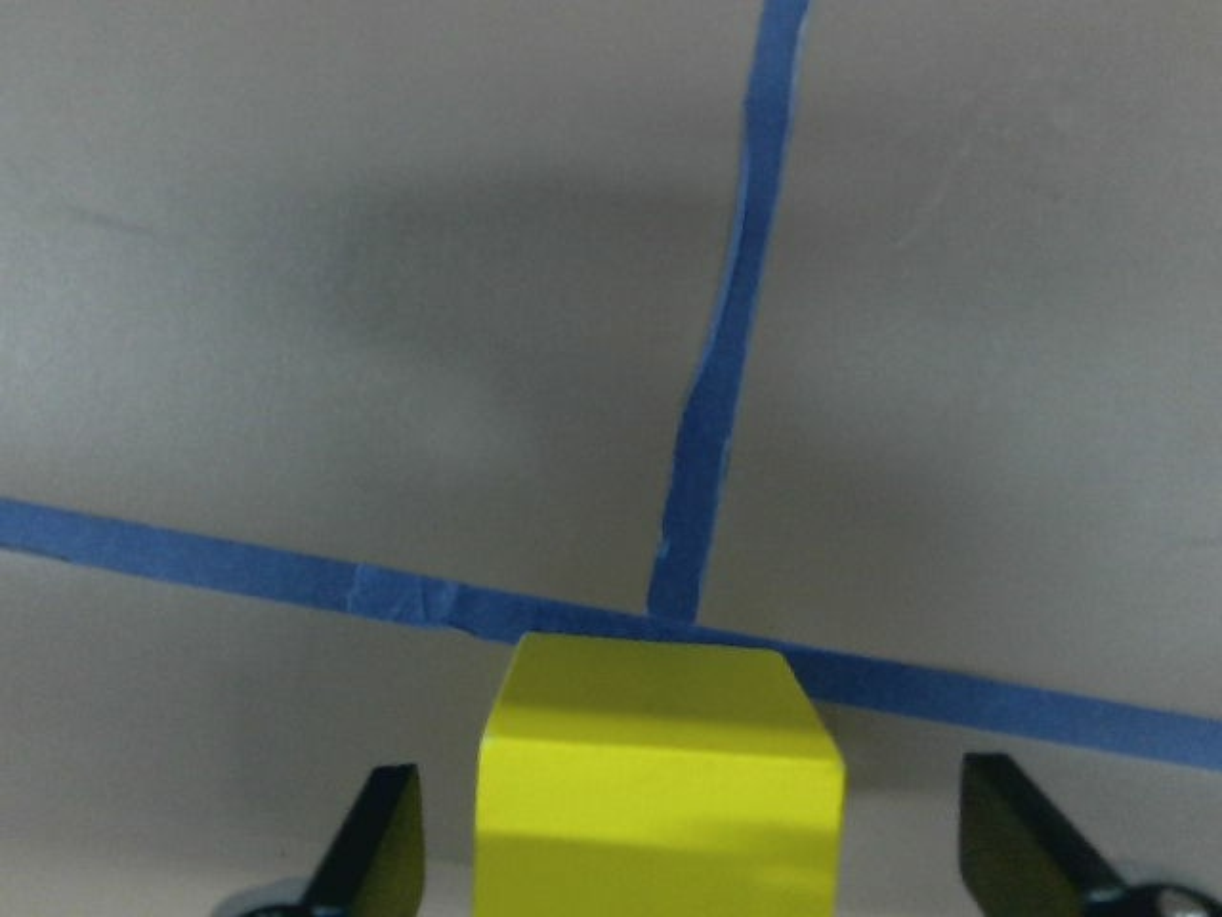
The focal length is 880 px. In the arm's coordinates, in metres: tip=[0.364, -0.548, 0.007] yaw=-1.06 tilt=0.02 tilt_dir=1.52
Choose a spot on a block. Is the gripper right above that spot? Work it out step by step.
Block: at (663, 778)
Where the gripper would land: (684, 778)
Offset right in the image ≈ -0.005 m
Offset up in the image ≈ 0.018 m
Image right, in the arm's axes = (cos(yaw), sin(yaw)) = (cos(-1.06), sin(-1.06)) = (0.489, -0.872)
Image up, in the arm's axes = (-sin(yaw), cos(yaw)) = (0.872, 0.489)
Move = offset right × image right + offset up × image up = -0.005 × (0.489, -0.872) + 0.018 × (0.872, 0.489) = (0.013, 0.013) m
Goal = tip + move = (0.364, -0.548) + (0.013, 0.013) = (0.377, -0.535) m
Length of the move = √(0.013² + 0.013²) = 0.018 m
Lined up (within 0.02 m)? 0.018 < 0.02, so yes
